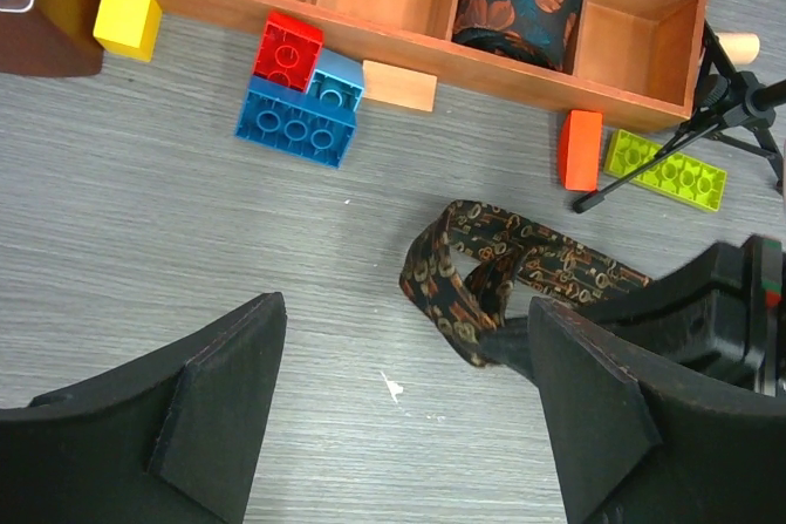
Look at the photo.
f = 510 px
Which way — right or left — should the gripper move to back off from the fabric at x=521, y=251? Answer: left
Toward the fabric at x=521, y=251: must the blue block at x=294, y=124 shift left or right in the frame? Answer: right
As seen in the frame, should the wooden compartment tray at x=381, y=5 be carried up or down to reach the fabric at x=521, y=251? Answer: down
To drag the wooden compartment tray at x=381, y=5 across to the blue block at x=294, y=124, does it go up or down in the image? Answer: down
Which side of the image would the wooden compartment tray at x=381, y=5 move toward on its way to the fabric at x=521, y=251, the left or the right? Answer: right
